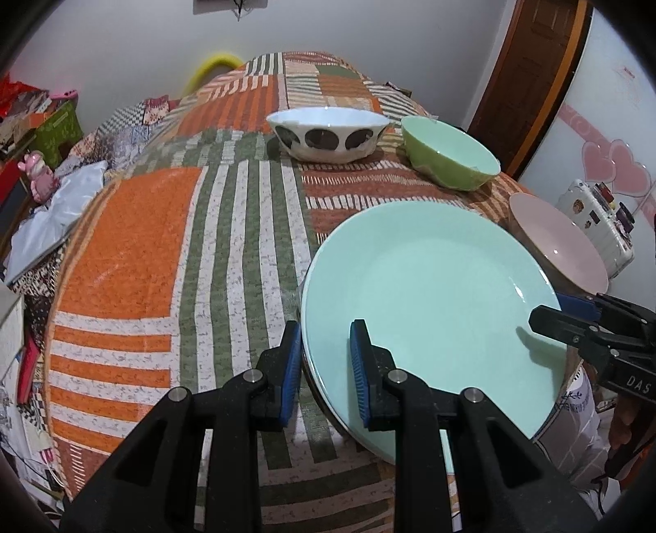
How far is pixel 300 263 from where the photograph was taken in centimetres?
17.2

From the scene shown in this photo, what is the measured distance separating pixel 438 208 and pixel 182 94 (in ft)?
5.373

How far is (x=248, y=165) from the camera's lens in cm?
25.1

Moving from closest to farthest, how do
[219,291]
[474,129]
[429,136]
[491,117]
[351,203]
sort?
[219,291] < [351,203] < [429,136] < [491,117] < [474,129]

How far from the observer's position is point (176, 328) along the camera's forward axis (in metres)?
0.140

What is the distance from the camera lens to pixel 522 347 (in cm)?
12.7

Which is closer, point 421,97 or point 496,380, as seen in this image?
point 496,380

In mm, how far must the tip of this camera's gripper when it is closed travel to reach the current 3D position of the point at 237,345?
58

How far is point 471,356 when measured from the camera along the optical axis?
125 millimetres

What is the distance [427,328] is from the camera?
0.135 meters

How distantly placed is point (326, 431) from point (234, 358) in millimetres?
68

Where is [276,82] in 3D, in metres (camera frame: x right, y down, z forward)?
(-0.115, -0.405, 0.442)

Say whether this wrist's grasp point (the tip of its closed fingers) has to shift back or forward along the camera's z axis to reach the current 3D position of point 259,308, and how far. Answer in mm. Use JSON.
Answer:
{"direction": "forward", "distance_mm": 23}

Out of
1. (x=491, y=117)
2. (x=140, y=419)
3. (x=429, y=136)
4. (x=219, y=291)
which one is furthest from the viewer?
(x=491, y=117)

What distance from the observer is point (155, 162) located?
0.783ft

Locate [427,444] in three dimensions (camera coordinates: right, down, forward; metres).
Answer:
(0.025, 0.045, 0.048)

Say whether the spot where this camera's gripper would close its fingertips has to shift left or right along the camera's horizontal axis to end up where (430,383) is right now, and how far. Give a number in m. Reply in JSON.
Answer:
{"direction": "right", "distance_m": 0.054}

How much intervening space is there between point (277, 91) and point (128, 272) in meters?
0.441

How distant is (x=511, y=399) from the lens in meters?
0.106

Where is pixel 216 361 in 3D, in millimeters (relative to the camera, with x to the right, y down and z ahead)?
(-68, 58, 133)

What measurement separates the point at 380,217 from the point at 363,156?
0.436 ft

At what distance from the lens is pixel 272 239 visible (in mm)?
183

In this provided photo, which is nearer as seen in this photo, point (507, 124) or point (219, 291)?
point (219, 291)

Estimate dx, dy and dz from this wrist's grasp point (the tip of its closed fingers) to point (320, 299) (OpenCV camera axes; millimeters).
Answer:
(-4, -17, -3)

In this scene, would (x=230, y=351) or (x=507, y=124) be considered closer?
(x=230, y=351)

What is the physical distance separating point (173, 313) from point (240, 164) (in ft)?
0.589

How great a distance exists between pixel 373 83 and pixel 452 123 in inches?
77.74
